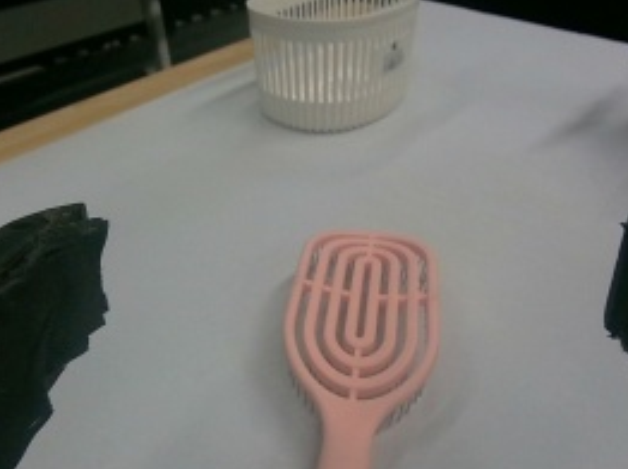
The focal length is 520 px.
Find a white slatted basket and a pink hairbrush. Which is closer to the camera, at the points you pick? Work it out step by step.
White slatted basket: pixel (331, 22), depth ≈ 38.9 cm
Pink hairbrush: pixel (363, 305), depth ≈ 26.3 cm
Depths: 26.3 < 38.9
Answer: pink hairbrush
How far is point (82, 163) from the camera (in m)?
0.43
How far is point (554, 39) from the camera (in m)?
0.61
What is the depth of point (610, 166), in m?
0.41
